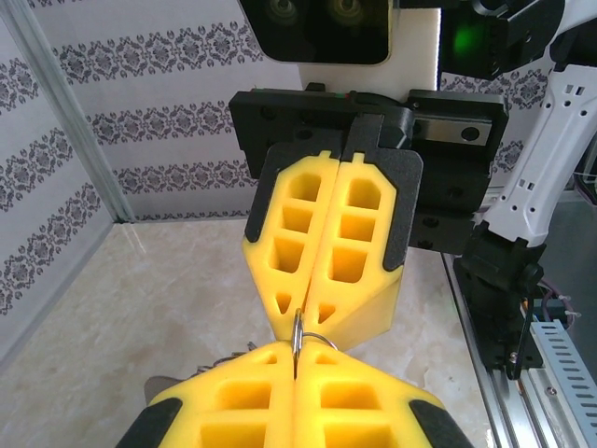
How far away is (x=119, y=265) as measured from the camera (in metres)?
0.742

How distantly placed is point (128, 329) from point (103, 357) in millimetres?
56

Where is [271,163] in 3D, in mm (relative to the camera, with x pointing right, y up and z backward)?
(-7, 22, -128)

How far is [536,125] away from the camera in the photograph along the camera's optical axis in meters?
0.403

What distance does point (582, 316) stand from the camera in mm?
508

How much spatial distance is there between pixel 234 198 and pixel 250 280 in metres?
0.270

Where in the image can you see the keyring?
[298,329]

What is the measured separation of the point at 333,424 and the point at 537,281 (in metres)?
0.480

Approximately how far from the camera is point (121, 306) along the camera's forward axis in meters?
0.653

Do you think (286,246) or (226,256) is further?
(226,256)

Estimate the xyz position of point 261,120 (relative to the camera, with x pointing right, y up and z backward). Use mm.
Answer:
(-12, 42, -146)

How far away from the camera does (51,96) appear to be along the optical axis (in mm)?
727

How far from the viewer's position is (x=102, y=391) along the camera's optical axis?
0.524 m

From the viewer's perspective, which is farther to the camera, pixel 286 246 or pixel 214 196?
pixel 214 196

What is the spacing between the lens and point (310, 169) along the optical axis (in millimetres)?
123

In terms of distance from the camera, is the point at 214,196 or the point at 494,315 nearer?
the point at 494,315

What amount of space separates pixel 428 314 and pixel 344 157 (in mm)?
491

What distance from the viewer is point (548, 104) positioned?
39.2cm
